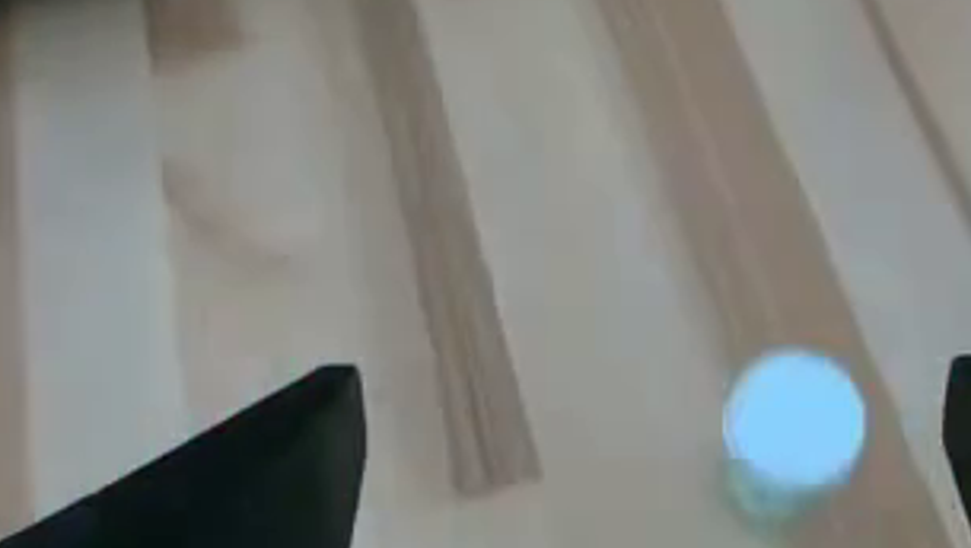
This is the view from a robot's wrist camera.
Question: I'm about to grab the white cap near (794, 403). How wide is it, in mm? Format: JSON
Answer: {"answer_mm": 26}

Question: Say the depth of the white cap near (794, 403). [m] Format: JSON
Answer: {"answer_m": 0.200}

